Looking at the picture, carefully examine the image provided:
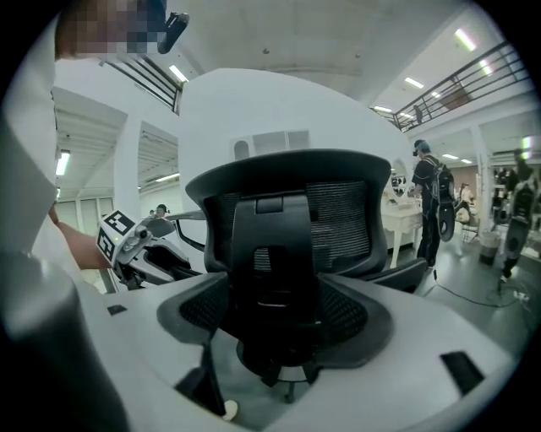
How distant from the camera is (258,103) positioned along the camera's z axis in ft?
4.822

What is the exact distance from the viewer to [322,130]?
145.1 cm

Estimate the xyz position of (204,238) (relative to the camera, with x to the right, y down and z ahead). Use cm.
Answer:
(-74.5, 29.4, 131.9)

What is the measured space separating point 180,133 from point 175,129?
4.56 inches

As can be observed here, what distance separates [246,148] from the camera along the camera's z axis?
144.2 cm

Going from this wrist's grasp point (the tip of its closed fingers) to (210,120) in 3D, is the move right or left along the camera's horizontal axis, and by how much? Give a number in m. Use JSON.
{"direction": "left", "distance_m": 0.938}

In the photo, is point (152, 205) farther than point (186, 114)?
Yes

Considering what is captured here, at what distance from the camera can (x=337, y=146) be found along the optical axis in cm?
147.1

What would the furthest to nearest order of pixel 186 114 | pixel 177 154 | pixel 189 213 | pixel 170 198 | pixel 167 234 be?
pixel 170 198 > pixel 177 154 > pixel 186 114 > pixel 189 213 > pixel 167 234

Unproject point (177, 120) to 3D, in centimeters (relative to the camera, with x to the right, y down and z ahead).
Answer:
(-164.5, -161.0, 162.3)

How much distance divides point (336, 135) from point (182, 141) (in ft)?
7.854

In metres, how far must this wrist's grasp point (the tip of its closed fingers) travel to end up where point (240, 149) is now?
1.618

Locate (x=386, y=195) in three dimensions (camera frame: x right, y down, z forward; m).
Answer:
(1.770, -0.260, 1.553)

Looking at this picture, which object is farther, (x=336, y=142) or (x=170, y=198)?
(x=170, y=198)

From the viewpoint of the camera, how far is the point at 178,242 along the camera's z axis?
0.898 m

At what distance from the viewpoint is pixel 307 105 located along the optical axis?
142.5cm

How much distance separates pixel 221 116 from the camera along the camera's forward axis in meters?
1.560

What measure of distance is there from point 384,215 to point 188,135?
3322mm

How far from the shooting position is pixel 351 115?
1441mm

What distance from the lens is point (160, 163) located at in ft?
9.321

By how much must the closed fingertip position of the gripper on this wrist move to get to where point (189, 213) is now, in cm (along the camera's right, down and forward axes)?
(-94.4, -4.3, 122.9)

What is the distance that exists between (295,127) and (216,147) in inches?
44.02

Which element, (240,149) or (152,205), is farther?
(152,205)

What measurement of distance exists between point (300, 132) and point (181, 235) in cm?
182.6

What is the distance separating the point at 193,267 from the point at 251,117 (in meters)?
2.024

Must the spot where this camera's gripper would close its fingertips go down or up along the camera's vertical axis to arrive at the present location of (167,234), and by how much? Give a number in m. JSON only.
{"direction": "down", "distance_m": 0.115}

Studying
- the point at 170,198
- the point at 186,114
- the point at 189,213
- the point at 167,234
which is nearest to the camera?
the point at 167,234
